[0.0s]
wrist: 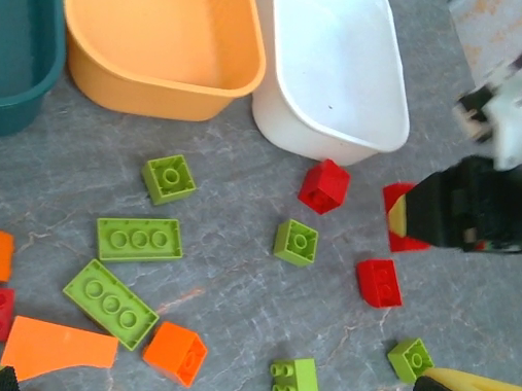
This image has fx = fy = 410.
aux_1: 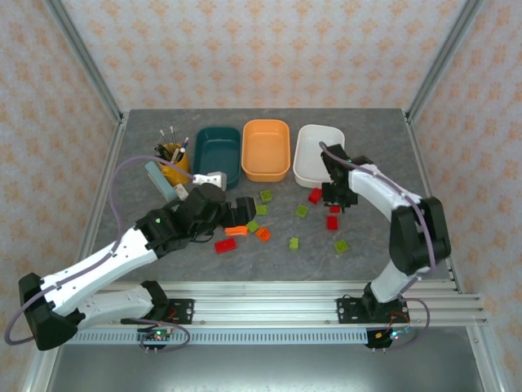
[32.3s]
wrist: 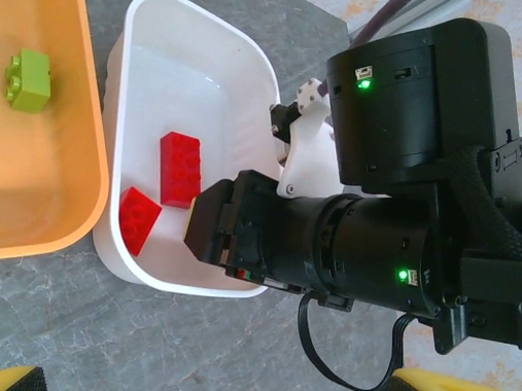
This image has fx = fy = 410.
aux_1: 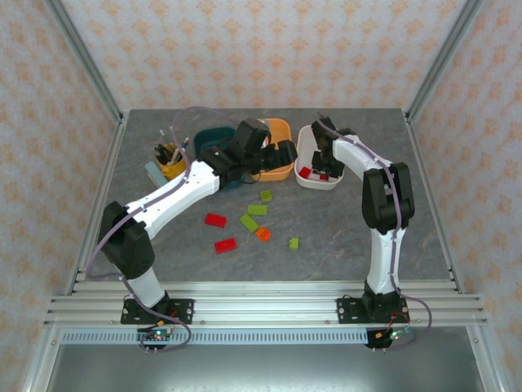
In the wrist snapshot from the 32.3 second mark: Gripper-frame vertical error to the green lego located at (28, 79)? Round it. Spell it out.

up five centimetres

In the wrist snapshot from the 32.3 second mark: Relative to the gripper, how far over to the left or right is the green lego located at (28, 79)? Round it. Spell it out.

left thirteen centimetres

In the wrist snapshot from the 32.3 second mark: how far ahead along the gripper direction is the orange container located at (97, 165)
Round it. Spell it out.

nineteen centimetres

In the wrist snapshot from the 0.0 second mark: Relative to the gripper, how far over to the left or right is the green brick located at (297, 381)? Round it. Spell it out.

right six centimetres

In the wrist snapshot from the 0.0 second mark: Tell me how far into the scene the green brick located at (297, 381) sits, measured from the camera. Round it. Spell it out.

thirty-one centimetres

